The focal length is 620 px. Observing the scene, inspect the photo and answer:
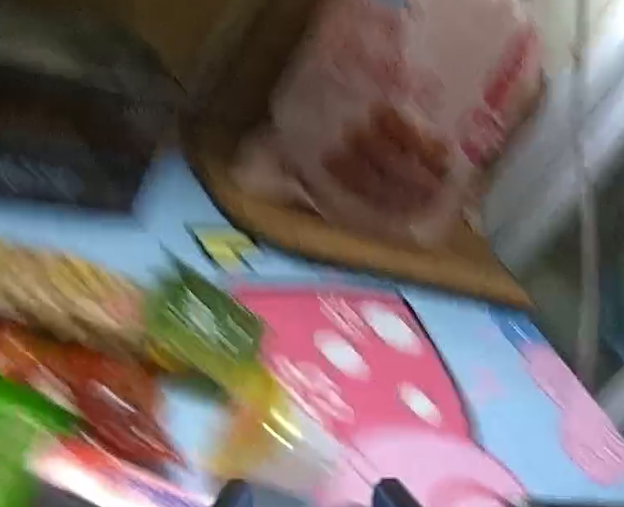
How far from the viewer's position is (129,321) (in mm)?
255

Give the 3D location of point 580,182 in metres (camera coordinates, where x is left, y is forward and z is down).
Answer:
(-0.324, 0.697, -0.094)

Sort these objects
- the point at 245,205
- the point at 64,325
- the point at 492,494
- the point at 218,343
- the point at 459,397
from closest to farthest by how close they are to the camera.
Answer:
1. the point at 64,325
2. the point at 218,343
3. the point at 492,494
4. the point at 459,397
5. the point at 245,205

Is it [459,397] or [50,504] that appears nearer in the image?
[50,504]

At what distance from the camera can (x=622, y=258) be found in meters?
0.66

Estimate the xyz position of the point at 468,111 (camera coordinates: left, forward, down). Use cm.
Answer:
(-12.9, 49.6, -12.1)

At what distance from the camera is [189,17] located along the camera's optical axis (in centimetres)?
44.5

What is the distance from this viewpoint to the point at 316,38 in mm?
456

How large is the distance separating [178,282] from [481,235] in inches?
19.29

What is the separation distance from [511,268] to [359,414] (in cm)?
50.1

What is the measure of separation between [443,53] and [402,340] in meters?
0.23

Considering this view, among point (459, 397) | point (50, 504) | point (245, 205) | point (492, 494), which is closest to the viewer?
point (50, 504)

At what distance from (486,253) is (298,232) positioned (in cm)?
29.7

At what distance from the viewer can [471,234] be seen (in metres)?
0.69

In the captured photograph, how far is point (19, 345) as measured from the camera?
0.740 ft

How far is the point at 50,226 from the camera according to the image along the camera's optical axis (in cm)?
31.4

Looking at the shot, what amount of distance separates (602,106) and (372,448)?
1.876 ft

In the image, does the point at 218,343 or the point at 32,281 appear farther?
the point at 218,343

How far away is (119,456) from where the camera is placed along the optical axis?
21.0cm

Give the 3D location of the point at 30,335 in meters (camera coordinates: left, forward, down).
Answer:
(0.116, 0.233, 0.031)

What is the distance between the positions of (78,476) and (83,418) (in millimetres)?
43

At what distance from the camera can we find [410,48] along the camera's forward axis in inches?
18.04

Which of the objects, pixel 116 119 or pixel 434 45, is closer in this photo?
pixel 116 119
